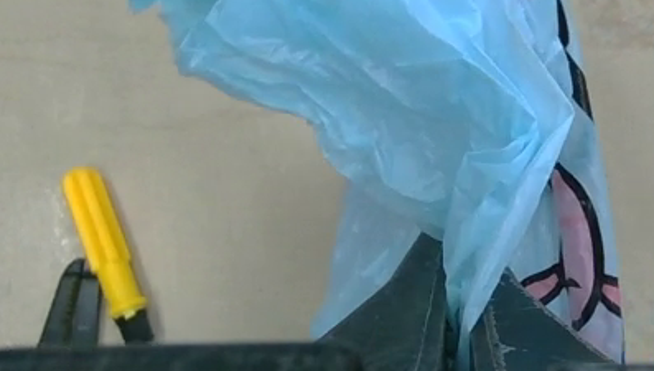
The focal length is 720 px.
At what distance from the camera does the spot at (638, 262) appear?
A. 380mm
B. 578mm
=> A. 380mm
The spot at (274, 197) or the spot at (389, 0), which one's closer?
A. the spot at (389, 0)
B. the spot at (274, 197)
=> A. the spot at (389, 0)
Quick sanity check: the spot at (292, 269) more than 300mm out from the camera?
A. Yes
B. No
=> A. Yes
Please estimate how far the spot at (369, 78) lies from the spot at (389, 0).
=> 16mm
Check: the spot at (369, 78) nearer than 90mm to camera?
A. No
B. Yes
=> A. No
Guess how far the spot at (63, 337) is from the lens.
A. 385mm
B. 228mm
C. 135mm
=> A. 385mm
Checking: how far is the spot at (63, 366) from my camera right now?
A. 8mm
B. 37mm
C. 17mm
D. 79mm
=> B. 37mm
